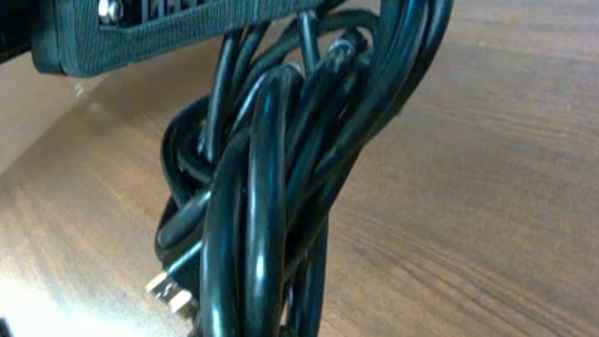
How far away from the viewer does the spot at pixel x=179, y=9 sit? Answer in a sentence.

The distance from the camera to the spot at pixel x=179, y=9 is 141 mm.

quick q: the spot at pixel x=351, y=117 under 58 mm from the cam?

no

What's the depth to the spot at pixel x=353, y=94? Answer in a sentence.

The depth at the spot at pixel x=353, y=94 is 118 mm.

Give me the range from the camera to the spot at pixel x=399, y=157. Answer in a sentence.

The camera is separated from the spot at pixel x=399, y=157 by 498 mm.

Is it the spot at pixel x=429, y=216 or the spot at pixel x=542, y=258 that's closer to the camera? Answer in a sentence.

In this photo, of the spot at pixel x=429, y=216 and the spot at pixel x=542, y=258, the one closer to the camera is the spot at pixel x=542, y=258.

